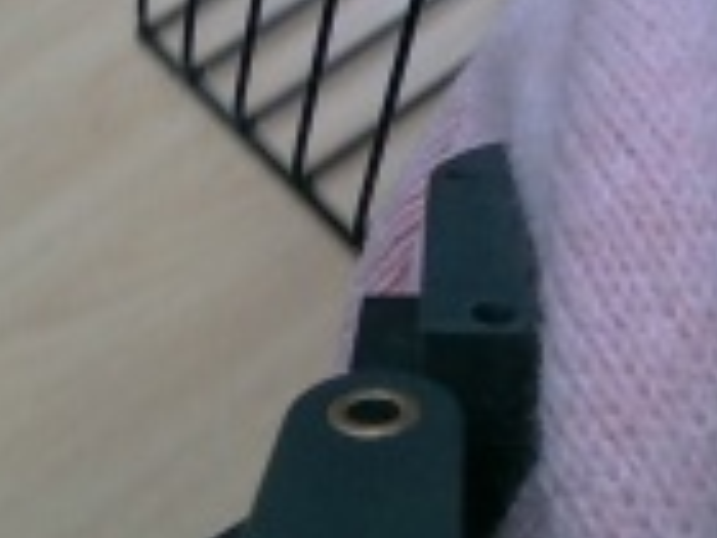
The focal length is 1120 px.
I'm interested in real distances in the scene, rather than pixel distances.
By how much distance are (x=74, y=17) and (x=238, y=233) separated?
4.83 inches

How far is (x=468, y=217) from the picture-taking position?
9.6 cm

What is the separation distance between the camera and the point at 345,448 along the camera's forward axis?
2.84 inches

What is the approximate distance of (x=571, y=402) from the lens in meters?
0.078

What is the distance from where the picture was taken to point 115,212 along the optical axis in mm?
342

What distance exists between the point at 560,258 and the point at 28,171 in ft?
0.984

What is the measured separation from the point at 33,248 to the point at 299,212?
80 millimetres

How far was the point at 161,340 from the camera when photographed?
313mm

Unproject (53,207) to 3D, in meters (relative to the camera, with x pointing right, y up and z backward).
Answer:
(-0.091, 0.019, -0.347)

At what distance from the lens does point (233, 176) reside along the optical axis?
341mm

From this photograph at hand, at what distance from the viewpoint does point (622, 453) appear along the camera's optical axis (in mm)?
75

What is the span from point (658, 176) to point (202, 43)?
1.023ft

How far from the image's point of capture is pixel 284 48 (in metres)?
0.369

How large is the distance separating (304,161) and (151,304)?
0.062 metres

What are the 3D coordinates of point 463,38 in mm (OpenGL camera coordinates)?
(35, 75, -356)

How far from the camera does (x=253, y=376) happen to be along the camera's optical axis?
302 mm

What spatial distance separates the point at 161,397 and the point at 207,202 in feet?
0.209

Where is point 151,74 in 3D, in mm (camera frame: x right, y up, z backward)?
(-68, 65, -373)
